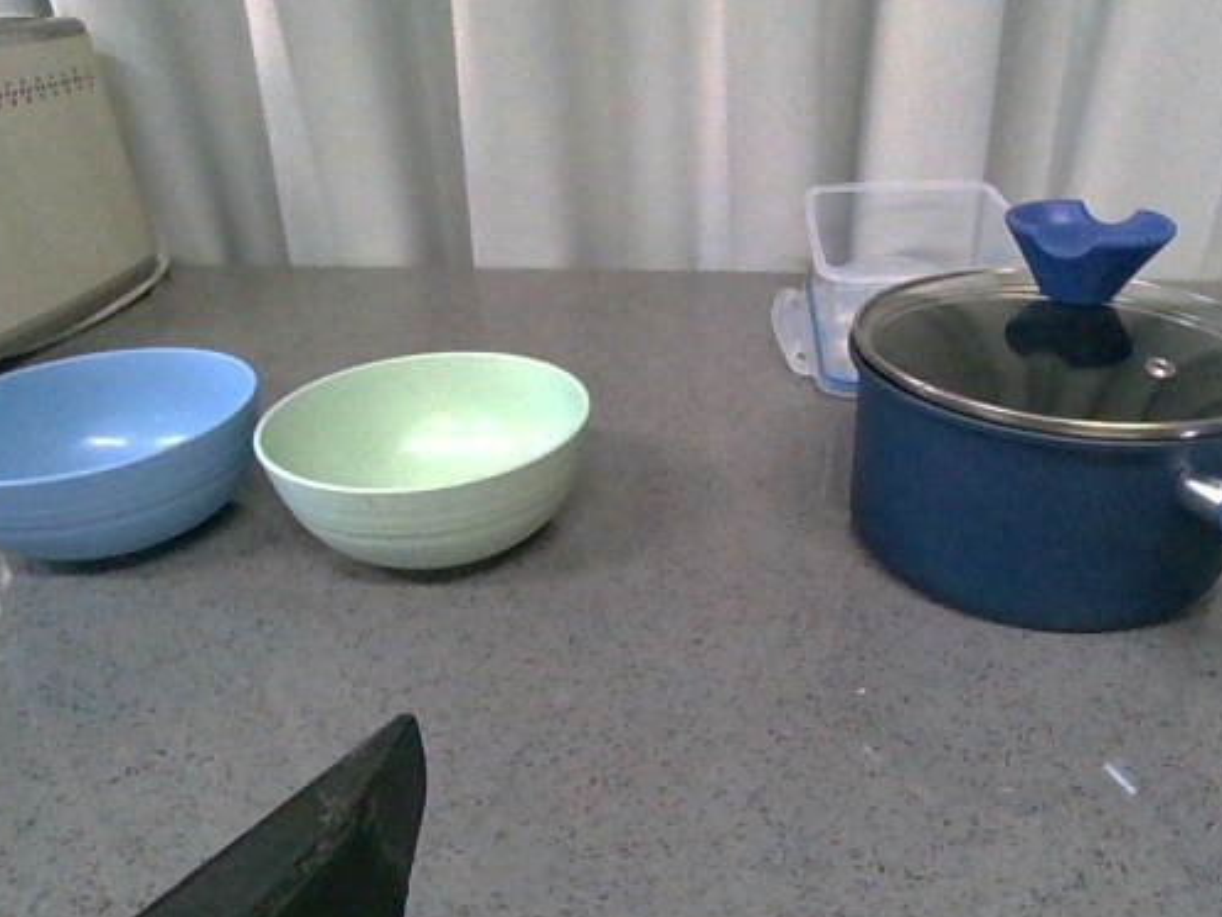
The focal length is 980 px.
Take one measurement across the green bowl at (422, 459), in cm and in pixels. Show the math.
Physical size ~ 12.3 cm
Edge pixels: (262, 460), (577, 460)
Size in pixels = 577 - 262 = 315 px
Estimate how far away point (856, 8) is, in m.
0.683
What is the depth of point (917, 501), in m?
0.369
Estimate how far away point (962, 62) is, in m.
0.671
